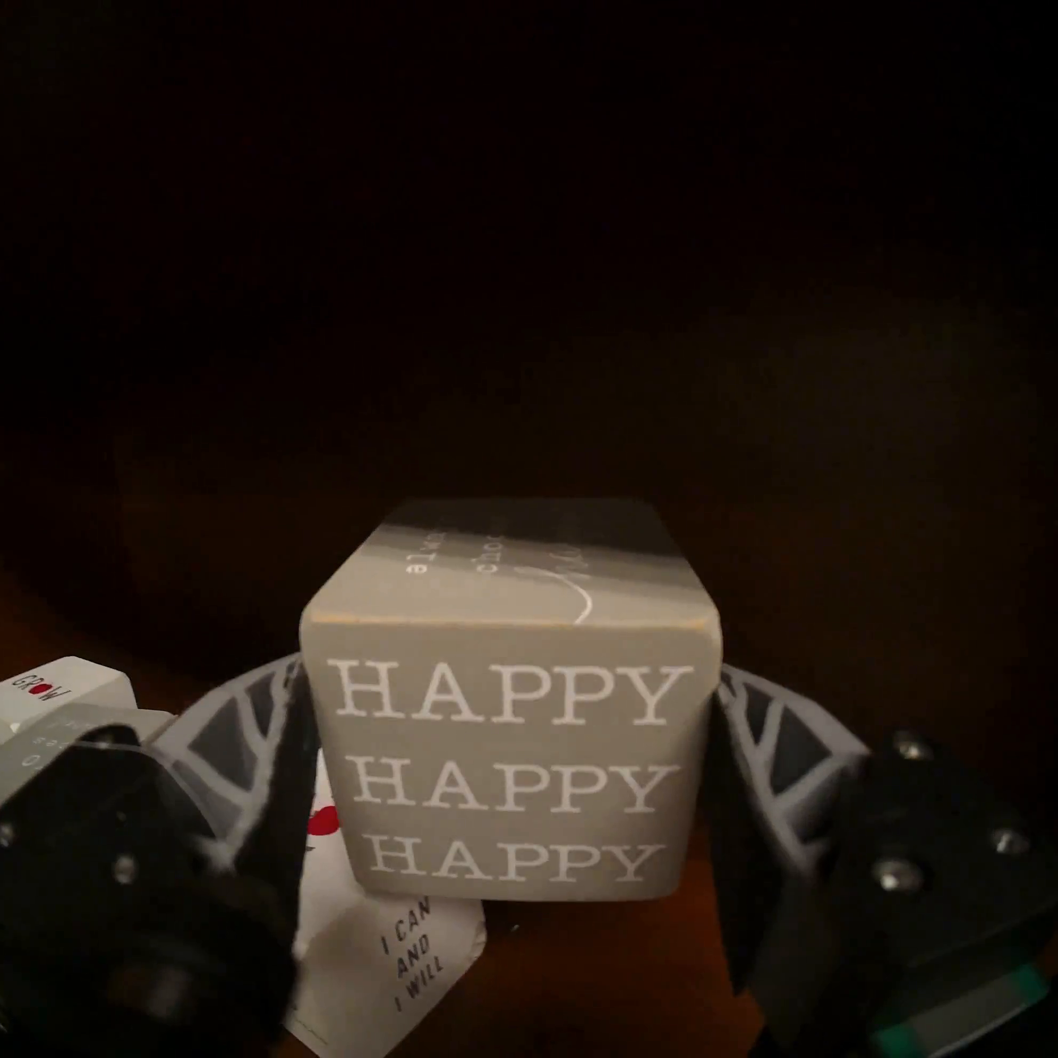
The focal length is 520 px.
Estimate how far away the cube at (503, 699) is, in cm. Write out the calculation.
Actual size ≈ 7.2 cm
Opposite edges: (314, 699), (710, 699)
Size in pixels = 710 - 314 = 396 px
Depth = focal length × actual size / size in pixels = 520 × 7.2 / 396 = 9.5 cm
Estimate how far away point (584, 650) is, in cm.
8.7
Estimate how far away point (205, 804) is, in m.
0.064
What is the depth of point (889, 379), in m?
0.231
